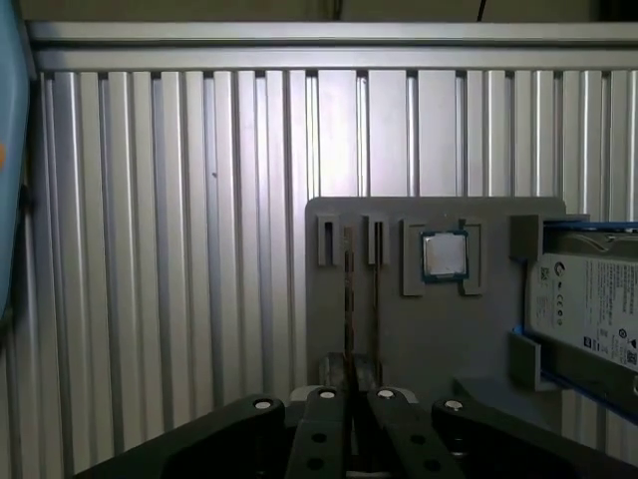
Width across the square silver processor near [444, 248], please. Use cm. 3.4 centimetres
